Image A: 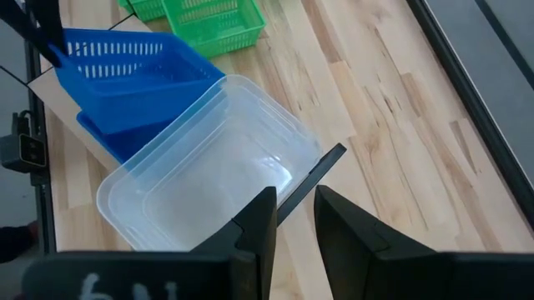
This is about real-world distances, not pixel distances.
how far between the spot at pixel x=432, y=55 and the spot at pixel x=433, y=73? 3.9 cm
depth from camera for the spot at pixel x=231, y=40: 47.0 cm
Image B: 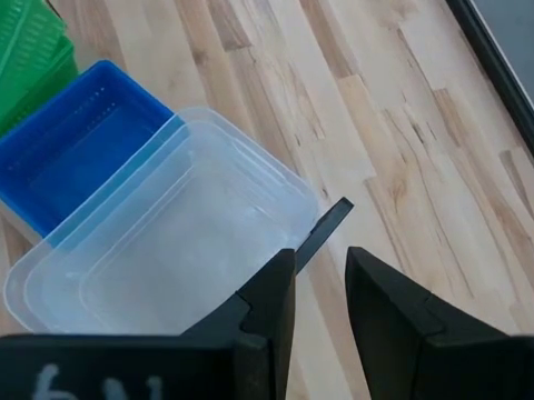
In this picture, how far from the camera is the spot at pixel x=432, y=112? 49.7 cm
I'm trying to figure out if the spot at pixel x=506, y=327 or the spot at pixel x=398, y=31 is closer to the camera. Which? the spot at pixel x=506, y=327
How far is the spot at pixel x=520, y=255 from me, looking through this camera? 44.3 cm
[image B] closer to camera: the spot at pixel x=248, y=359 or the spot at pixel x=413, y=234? the spot at pixel x=248, y=359
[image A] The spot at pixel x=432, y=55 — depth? 54.5 cm
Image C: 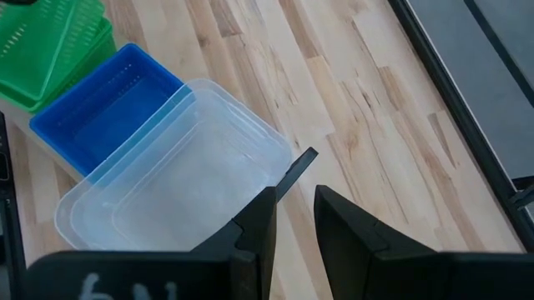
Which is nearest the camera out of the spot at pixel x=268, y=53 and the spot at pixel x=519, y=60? the spot at pixel x=268, y=53
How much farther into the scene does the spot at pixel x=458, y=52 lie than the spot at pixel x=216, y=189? 132.8 cm
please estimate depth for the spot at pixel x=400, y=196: 45.2 cm
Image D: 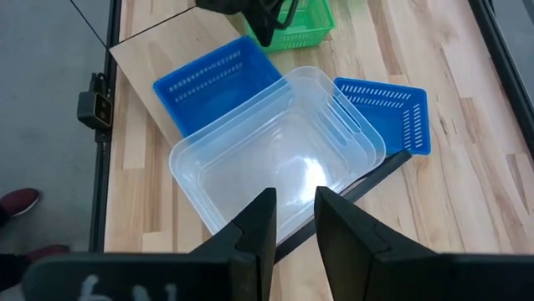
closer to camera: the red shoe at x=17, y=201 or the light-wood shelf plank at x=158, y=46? the light-wood shelf plank
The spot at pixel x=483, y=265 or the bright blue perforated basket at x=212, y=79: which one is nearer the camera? the spot at pixel x=483, y=265
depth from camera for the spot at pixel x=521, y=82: 51.1 cm
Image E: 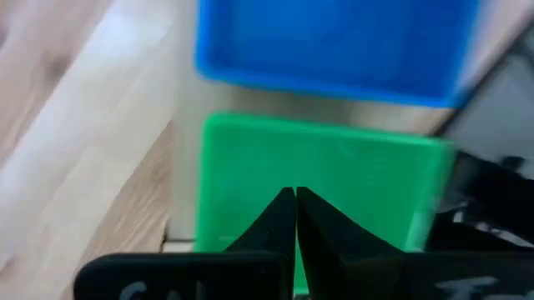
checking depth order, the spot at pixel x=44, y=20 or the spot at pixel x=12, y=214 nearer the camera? the spot at pixel x=44, y=20
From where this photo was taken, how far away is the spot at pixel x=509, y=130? 32.6 cm
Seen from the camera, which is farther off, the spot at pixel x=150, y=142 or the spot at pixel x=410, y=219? the spot at pixel x=150, y=142
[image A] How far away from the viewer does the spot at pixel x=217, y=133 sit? 37.2 cm
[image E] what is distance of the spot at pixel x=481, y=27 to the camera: 28.4 cm
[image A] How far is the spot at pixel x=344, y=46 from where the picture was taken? 53.6 cm
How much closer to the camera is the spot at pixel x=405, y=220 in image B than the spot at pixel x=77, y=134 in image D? 87.7 cm
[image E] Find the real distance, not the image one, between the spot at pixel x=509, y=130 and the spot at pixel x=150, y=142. 41.1 cm
